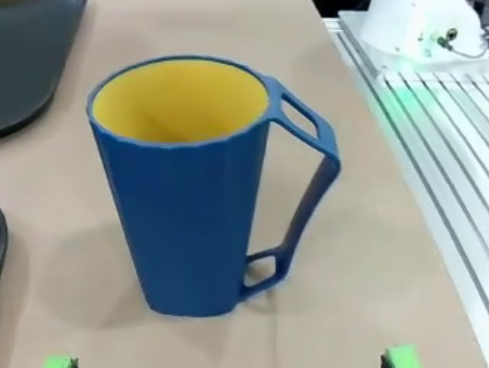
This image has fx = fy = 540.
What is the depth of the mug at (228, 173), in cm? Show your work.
Real size: about 10.1 cm
Endpoints: (117, 209), (335, 140)
Size in the image = sqrt((335 - 117)^2 + (209 - 140)^2) = 229 px
Depth = focal length * real size / size in the image = 540 * 10.1 / 229 = 23.8 cm
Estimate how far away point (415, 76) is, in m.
0.773
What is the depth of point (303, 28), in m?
0.558
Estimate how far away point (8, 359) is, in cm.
25.9
